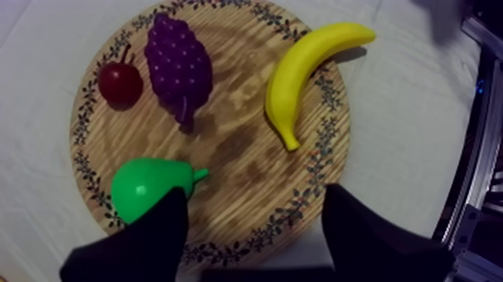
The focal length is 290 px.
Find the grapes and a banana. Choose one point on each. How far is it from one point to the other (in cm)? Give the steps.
Grapes: pixel (179, 61), depth ≈ 27.9 cm
Banana: pixel (299, 76), depth ≈ 28.4 cm
Gap across the image ≈ 12.3 cm
Depth gap = 28.4 − 27.9 = 0.5 cm
Distance = √(gap across the image² + depth gap²) = √(12.3² + 0.5²) = 12.3 cm
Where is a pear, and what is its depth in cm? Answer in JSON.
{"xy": [145, 187], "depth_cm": 24.7}
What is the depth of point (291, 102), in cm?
28.3
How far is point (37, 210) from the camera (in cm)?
31.3
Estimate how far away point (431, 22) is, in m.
0.320
